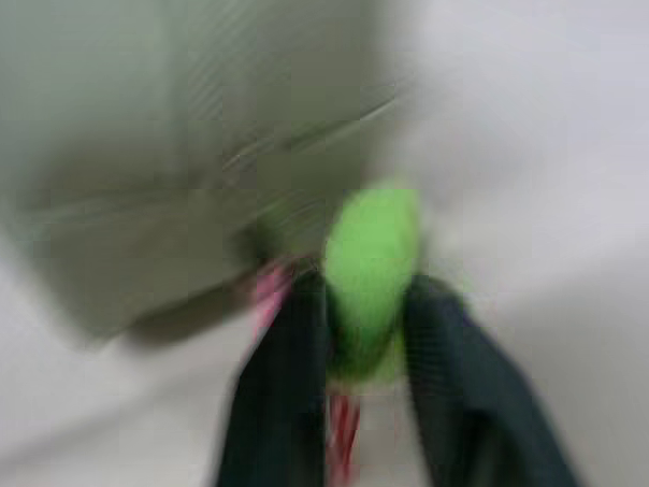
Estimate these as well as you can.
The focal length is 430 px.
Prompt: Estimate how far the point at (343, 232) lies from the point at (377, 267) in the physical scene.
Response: 11 millimeters.

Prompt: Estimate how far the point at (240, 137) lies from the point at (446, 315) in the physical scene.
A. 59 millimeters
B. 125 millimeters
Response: A

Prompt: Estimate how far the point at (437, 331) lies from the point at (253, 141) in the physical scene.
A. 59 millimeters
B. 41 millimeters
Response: A

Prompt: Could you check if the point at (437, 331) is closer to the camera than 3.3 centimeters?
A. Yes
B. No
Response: B

